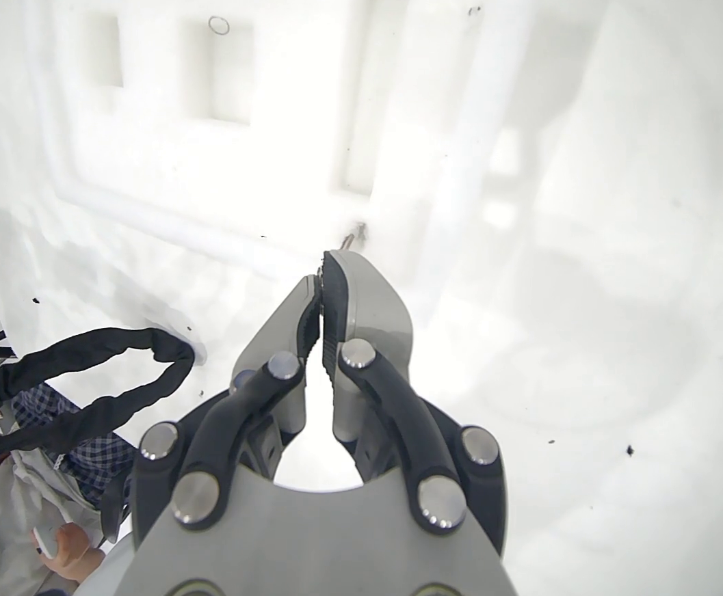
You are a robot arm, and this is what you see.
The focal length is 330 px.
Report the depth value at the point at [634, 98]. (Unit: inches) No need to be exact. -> 5 in
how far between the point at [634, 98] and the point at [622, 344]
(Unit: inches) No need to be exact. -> 5 in
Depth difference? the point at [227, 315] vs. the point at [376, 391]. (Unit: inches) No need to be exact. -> 8 in
